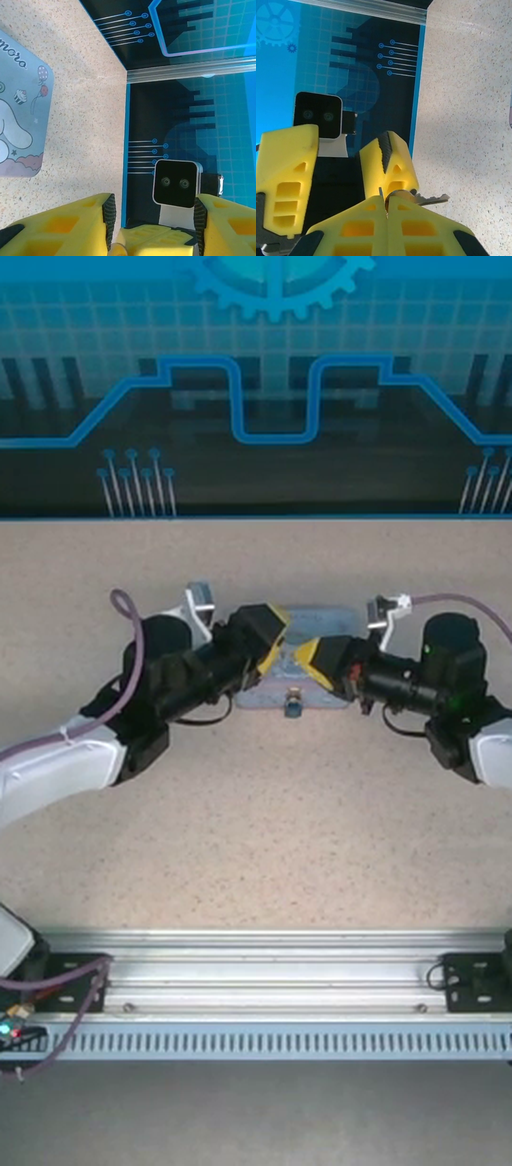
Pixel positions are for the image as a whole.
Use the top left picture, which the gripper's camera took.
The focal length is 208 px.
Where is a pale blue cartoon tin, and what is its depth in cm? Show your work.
Location: (13, 101)
Opposite edges: (17, 41), (17, 176)
Size in the image = 176 - 41 = 135 px
Physical size ~ 13.0 cm
Depth = focal length * physical size / size in the image = 208 * 13.0 / 135 = 20.0 cm
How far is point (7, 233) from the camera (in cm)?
5.9
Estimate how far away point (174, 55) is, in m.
0.702
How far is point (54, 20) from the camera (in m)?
0.374
